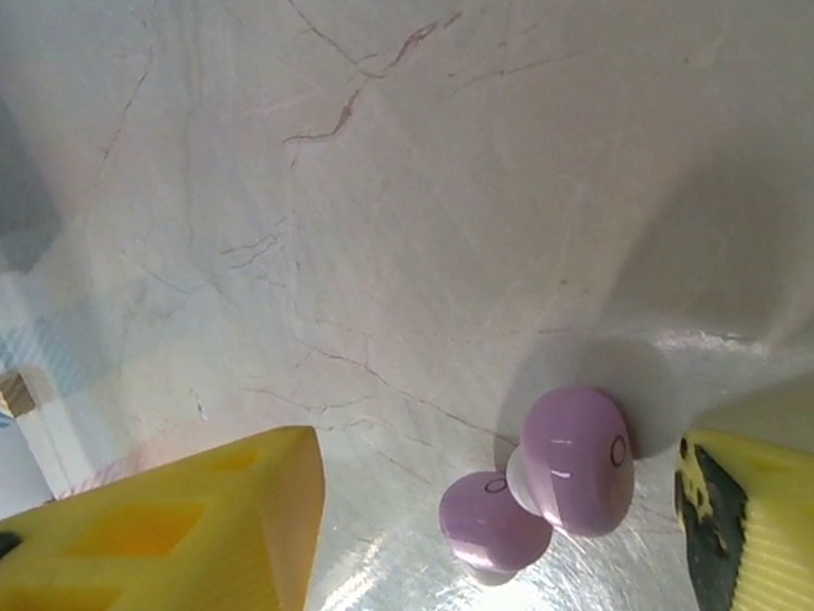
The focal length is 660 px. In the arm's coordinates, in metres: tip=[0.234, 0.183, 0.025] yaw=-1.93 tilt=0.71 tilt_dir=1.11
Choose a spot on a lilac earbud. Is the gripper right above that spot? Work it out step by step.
Lilac earbud: at (491, 536)
Spot straight below the gripper: (518, 444)
Gap right in the image ≈ -0.006 m
Gap up in the image ≈ -0.023 m
Image right, in the arm's axes = (cos(yaw), sin(yaw)) = (cos(-1.93), sin(-1.93)) = (-0.352, -0.936)
Image up, in the arm's axes = (-sin(yaw), cos(yaw)) = (0.936, -0.352)
Move = gap right × image right + gap up × image up = -0.006 × (-0.352, -0.936) + (-0.023) × (0.936, -0.352) = (-0.019, 0.014) m
New position = tip + move = (0.234, 0.183) + (-0.019, 0.014) = (0.215, 0.197) m
Distance to move = √((-0.019)² + 0.014²) = 0.024 m
Lined up (within 0.02 m)? 0.024 ≥ 0.02, so no
